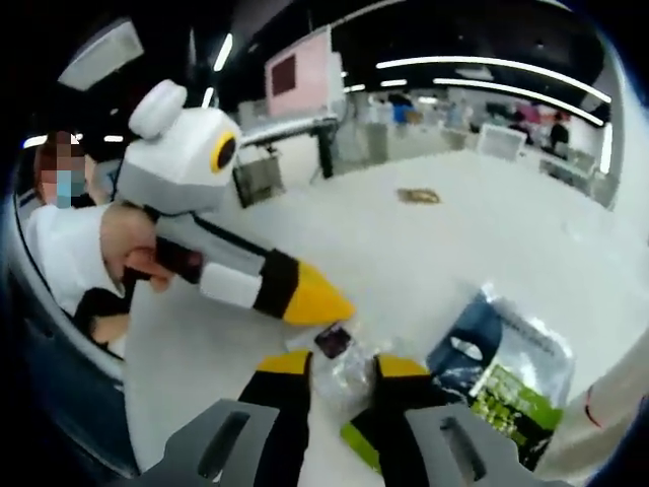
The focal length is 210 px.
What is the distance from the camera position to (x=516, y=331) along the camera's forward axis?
111 mm

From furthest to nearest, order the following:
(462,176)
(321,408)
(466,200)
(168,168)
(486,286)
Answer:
(462,176)
(466,200)
(486,286)
(321,408)
(168,168)

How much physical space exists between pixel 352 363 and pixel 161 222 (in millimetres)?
139

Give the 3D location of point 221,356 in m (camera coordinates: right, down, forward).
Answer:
(-0.086, 0.076, 0.129)

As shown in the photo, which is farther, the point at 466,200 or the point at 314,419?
the point at 466,200

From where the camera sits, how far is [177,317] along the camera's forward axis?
0.161 metres

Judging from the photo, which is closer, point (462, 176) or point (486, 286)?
point (486, 286)

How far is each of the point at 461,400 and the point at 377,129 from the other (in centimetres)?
334.7

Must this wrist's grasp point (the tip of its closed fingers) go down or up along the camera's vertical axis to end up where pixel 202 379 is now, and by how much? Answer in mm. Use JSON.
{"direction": "down", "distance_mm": 35}

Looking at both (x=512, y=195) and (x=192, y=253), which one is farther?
(x=512, y=195)

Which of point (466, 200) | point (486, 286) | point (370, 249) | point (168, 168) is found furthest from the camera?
point (466, 200)

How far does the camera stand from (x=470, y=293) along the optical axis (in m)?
0.154

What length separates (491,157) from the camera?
63.7 cm

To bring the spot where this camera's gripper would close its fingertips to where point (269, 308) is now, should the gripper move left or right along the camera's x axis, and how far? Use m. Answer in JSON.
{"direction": "left", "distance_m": 0.050}

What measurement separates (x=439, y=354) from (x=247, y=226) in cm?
28.6

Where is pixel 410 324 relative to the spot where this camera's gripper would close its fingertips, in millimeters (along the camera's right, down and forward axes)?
(40, -5, 13)

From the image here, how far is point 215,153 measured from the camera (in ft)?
0.330

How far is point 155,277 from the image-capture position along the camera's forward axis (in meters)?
0.112

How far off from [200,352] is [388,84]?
469.8 cm

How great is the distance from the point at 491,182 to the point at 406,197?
0.265 meters

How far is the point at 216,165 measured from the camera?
10.9 centimetres

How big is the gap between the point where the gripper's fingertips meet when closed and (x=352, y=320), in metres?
0.024

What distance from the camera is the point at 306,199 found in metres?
0.352

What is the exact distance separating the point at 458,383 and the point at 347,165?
3338mm

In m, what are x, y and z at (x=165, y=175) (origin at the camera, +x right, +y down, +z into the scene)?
(-0.087, -0.040, 0.078)

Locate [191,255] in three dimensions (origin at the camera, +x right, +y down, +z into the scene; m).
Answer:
(-0.075, 0.001, 0.092)

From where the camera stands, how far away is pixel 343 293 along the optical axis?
0.173 meters
